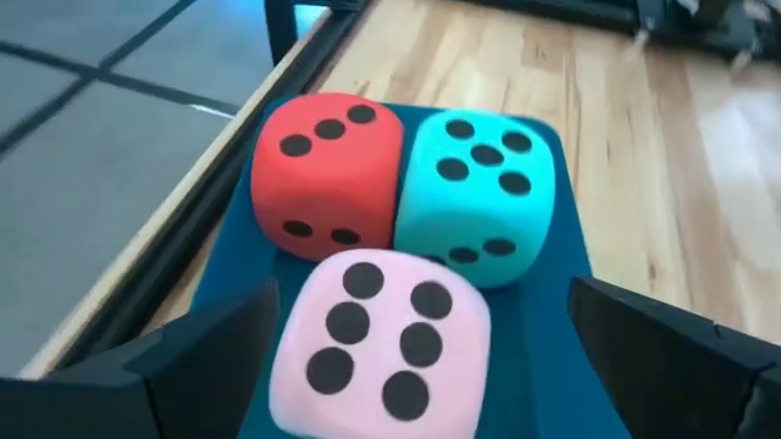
Judging by the photo, is the red die @ <326, 159> more to the left or more to the right than the teal tray @ <546, 403>?
left
Is the gripper located right or left of the pink die @ <381, 366> in the camera view?
right
Is the turquoise die @ <478, 193> farther left than the robot hand? (Y/N)
N
Considering only the image's vertical axis, to reach the red die @ <326, 159>, which way does the pink die @ <381, 366> need to move?
up
would the pink die @ <381, 366> travel farther from the camera or closer to it on its way to the teal tray @ <546, 403>?
farther
